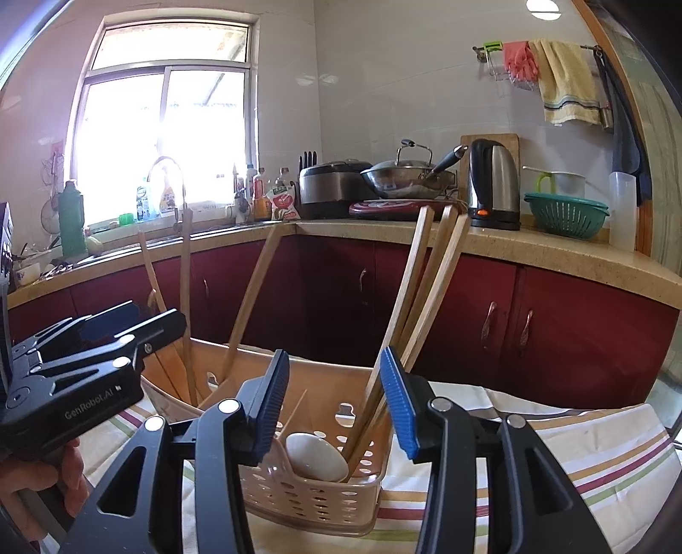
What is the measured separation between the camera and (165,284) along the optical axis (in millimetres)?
633

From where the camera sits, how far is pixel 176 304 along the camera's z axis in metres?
0.666

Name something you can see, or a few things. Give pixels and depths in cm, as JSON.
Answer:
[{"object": "white ceramic spoon", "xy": [316, 458], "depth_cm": 11.3}]

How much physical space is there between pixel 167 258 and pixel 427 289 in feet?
2.350

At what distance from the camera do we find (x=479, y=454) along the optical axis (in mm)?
63

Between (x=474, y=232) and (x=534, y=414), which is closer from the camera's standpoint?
(x=534, y=414)

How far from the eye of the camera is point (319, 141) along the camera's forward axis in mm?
1494

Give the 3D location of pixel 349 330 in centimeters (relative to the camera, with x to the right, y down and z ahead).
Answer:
(5.1, 11.9, 79.6)

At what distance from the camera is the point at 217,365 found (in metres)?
0.188

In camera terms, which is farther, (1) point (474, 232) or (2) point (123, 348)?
(1) point (474, 232)

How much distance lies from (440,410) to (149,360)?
0.654 feet

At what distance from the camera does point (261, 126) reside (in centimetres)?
124.2

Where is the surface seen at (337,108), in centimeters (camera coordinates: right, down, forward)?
(2.7, -112.5, 131.0)

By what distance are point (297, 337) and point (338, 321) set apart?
23.3 cm

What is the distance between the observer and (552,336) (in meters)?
0.344

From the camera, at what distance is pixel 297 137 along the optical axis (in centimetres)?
139.5

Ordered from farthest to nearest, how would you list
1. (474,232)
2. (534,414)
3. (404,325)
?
(474,232)
(534,414)
(404,325)

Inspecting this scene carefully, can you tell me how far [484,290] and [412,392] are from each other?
424mm
